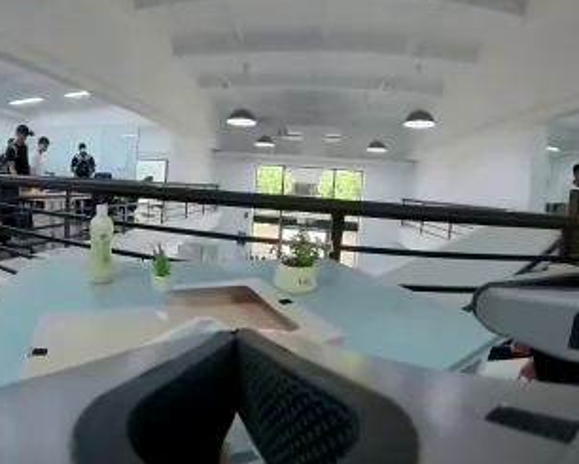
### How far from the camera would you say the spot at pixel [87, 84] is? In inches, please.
103.9 in

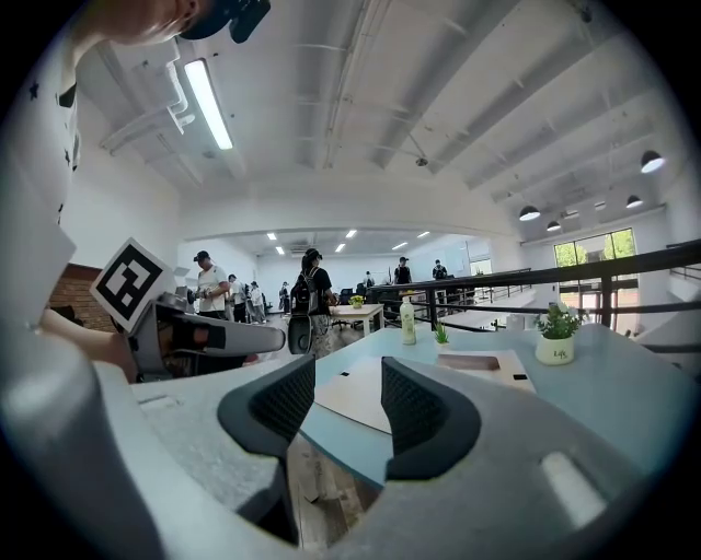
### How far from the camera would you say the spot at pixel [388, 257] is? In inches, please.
220.7 in

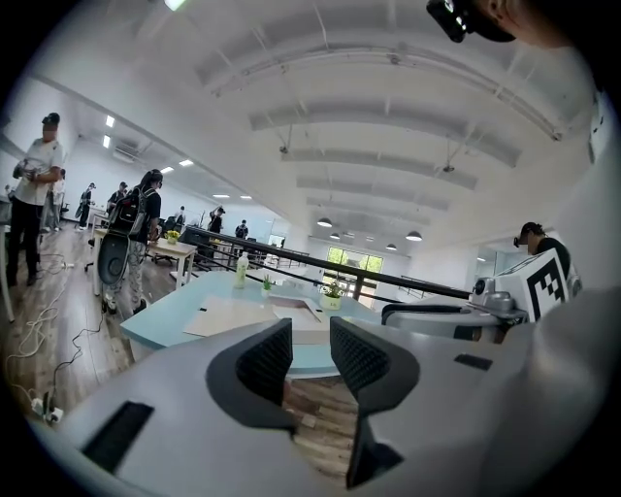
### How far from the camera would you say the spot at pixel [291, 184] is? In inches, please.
207.2 in

